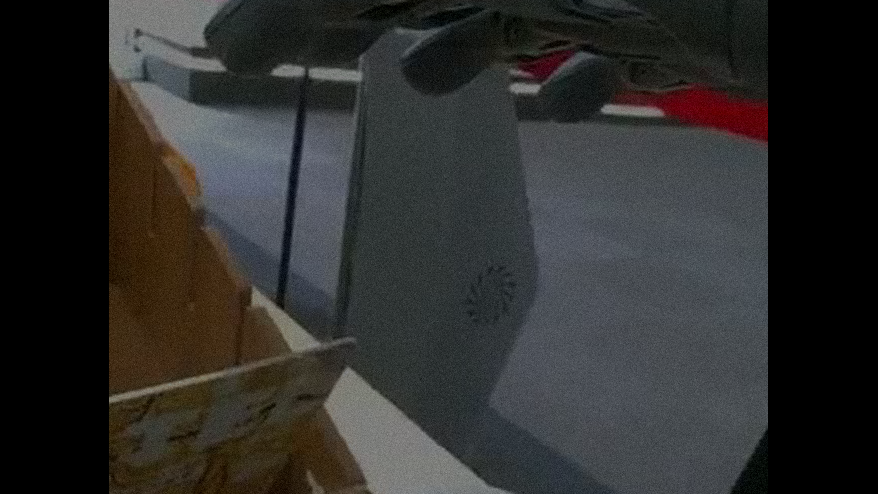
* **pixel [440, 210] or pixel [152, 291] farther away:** Pixel [440, 210].
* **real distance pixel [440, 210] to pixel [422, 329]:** 18 cm.
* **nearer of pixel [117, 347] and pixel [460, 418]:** Pixel [117, 347].
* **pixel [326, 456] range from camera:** 16 cm.
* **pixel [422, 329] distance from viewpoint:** 124 cm.
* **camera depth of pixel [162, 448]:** 10 cm.
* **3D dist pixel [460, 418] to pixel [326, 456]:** 117 cm.
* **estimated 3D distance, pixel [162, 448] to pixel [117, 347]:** 13 cm.
